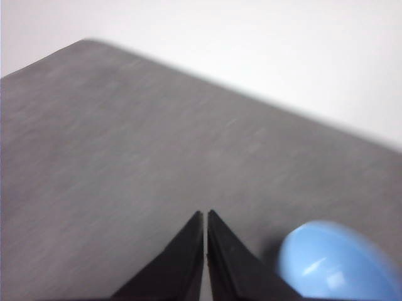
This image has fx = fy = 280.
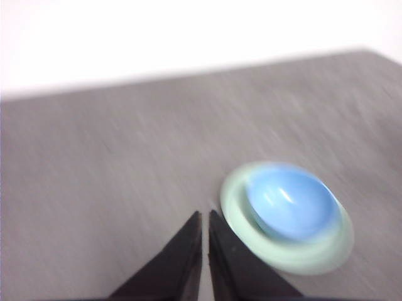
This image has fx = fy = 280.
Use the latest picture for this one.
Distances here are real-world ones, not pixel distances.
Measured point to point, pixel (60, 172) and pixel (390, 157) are 67.6 centimetres apart.
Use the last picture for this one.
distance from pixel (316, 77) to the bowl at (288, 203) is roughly 57.5 centimetres
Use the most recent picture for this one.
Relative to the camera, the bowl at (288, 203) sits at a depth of 45.6 centimetres.
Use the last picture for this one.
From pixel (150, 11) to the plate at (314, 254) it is 67.2 centimetres.
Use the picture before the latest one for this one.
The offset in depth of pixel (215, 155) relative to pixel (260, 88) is -27.9 centimetres.
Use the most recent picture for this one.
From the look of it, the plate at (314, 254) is 42.1 centimetres from the camera.
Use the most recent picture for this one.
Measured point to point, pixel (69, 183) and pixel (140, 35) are 45.2 centimetres apart.
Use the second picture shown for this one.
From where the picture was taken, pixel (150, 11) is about 73.4 centimetres away.
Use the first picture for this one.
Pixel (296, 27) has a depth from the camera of 64.5 centimetres.
